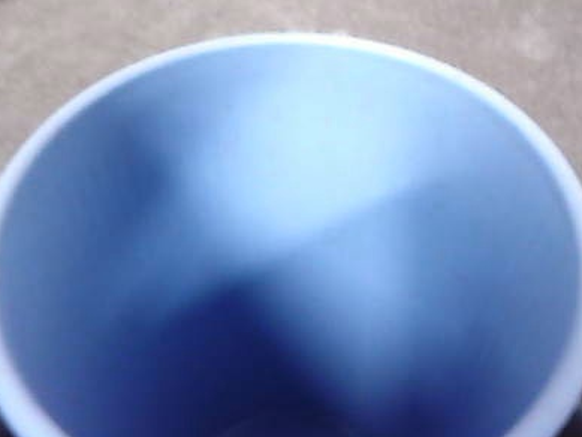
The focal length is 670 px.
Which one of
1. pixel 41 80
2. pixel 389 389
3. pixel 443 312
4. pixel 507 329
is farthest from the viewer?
pixel 41 80

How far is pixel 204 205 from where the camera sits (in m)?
0.12

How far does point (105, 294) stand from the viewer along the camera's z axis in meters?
0.11

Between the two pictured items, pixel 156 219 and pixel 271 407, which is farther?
pixel 271 407

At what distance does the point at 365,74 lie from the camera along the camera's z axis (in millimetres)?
105

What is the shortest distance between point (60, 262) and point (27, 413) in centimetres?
3.2

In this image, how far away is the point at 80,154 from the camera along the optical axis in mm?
96

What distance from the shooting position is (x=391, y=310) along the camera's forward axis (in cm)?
13.0

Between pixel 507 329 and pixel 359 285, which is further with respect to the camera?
pixel 359 285

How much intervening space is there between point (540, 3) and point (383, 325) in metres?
0.19

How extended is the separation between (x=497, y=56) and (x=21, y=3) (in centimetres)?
19.0

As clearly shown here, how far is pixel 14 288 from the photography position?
83 millimetres

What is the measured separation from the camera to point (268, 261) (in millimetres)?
132

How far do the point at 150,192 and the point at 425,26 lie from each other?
0.18 meters

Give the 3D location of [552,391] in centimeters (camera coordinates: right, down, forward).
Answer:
(2.6, 1.7, 6.9)

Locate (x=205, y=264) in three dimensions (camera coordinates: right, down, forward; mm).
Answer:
(-16, 9, 128)

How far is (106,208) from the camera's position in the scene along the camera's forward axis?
0.343 feet

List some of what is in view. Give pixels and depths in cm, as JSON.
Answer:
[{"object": "cup", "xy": [293, 279], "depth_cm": 13.5}]
